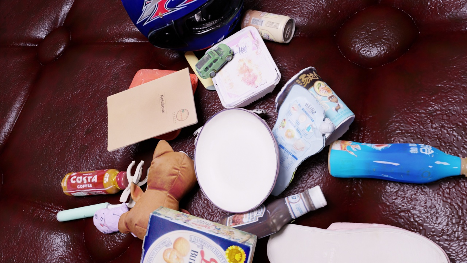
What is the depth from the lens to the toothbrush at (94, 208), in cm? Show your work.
Opposite edges: (56, 219), (132, 205)
Real size across the line of sight: about 17.7 cm
Apparent size = sqrt((132 - 56)^2 + (219 - 205)^2) = 77 px
Focal length: about 330 px
Distance = focal length * real size / apparent size = 330 * 17.7 / 77 = 75.9 cm
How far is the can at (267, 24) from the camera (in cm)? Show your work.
Opposite edges: (241, 21), (294, 31)
Real size across the line of sight: about 12.4 cm
Apparent size = sqrt((294 - 241)^2 + (31 - 21)^2) = 54 px
Distance = focal length * real size / apparent size = 330 * 12.4 / 54 = 75.8 cm
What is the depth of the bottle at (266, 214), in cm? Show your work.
Opposite edges: (221, 224), (322, 190)
Real size across the line of sight: about 18.8 cm
Apparent size = sqrt((322 - 221)^2 + (224 - 190)^2) = 107 px
Distance = focal length * real size / apparent size = 330 * 18.8 / 107 = 58.0 cm
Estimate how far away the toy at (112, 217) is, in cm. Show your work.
Opposite edges: (96, 211), (128, 211)
Real size across the line of sight: about 6.8 cm
Apparent size = 128 - 96 = 32 px
Distance = focal length * real size / apparent size = 330 * 6.8 / 32 = 70.1 cm
